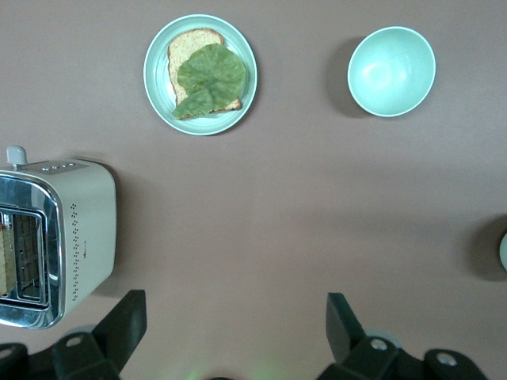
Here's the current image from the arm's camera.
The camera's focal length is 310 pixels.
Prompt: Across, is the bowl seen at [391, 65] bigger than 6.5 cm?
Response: yes

